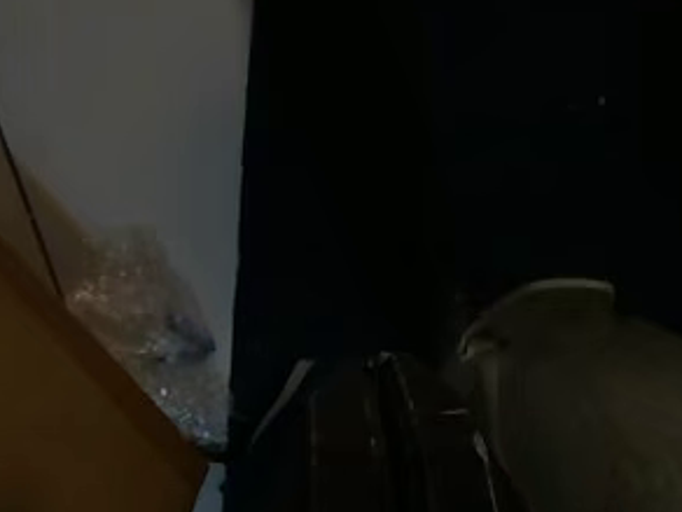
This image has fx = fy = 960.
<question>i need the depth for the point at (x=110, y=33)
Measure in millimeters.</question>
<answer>Around 630 mm.</answer>
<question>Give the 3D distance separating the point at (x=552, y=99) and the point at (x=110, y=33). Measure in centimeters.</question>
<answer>Around 30.7 cm.</answer>
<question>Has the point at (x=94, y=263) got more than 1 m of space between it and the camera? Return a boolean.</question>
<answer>False</answer>
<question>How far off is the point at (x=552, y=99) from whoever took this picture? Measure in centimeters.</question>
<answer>Around 68.3 cm.</answer>
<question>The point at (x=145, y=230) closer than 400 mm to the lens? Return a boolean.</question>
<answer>False</answer>
